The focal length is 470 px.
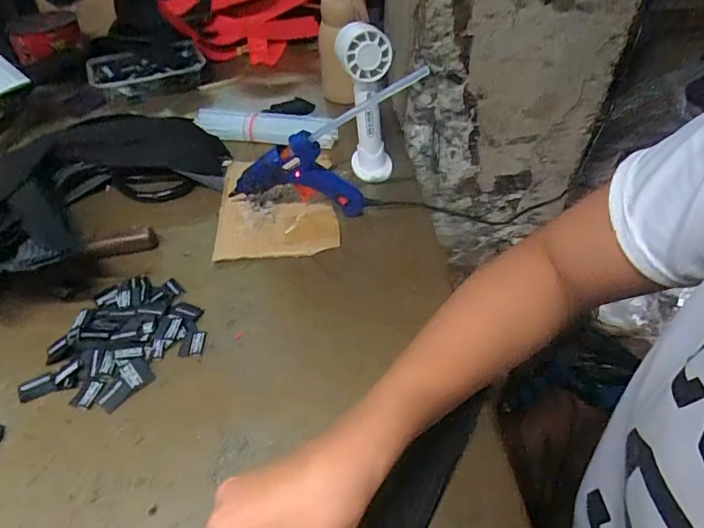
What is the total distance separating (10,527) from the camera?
12.12 inches

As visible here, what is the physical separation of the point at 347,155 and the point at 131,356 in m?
0.35

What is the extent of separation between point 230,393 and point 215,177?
293 millimetres

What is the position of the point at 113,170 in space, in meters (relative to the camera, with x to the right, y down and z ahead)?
(-0.279, -0.109, 0.551)

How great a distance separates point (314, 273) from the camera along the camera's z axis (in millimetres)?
459

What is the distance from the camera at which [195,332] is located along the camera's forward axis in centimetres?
41.0

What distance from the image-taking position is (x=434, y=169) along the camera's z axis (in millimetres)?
637

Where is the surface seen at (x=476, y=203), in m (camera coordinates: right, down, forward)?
(0.163, -0.079, 0.618)

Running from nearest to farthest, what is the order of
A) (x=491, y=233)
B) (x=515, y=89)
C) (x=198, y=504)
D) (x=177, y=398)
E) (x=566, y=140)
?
(x=198, y=504), (x=177, y=398), (x=515, y=89), (x=566, y=140), (x=491, y=233)

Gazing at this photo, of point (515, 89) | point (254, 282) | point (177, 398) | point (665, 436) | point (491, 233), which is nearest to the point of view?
point (665, 436)

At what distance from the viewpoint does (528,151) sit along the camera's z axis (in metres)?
0.56

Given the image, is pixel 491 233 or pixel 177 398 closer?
pixel 177 398

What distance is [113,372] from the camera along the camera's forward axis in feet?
1.25

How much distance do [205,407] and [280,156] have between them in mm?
246

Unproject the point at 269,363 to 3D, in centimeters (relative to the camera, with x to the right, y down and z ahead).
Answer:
(-6.8, 8.2, 39.1)

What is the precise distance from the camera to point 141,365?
387 millimetres

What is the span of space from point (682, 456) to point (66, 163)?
1.987ft

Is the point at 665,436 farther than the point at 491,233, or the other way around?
the point at 491,233

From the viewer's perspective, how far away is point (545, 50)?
48.1 centimetres

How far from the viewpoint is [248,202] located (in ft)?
1.73

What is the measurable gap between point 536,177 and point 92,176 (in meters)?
0.54

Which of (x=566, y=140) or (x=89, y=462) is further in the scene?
(x=566, y=140)

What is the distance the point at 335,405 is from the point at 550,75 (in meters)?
0.40
